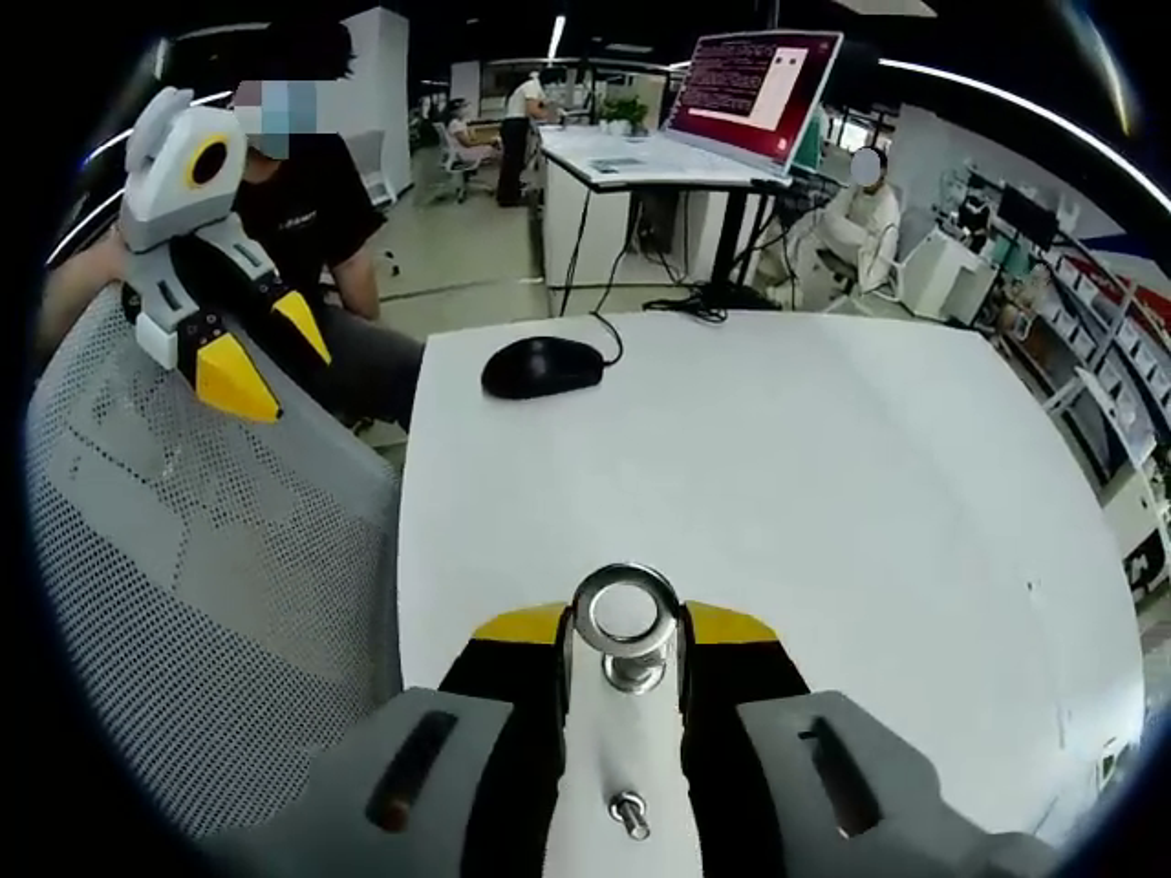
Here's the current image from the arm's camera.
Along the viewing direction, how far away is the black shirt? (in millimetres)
The camera is 505mm from the black shirt.
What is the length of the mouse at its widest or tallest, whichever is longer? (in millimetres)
Approximately 109mm.
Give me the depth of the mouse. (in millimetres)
I'd estimate 336mm.
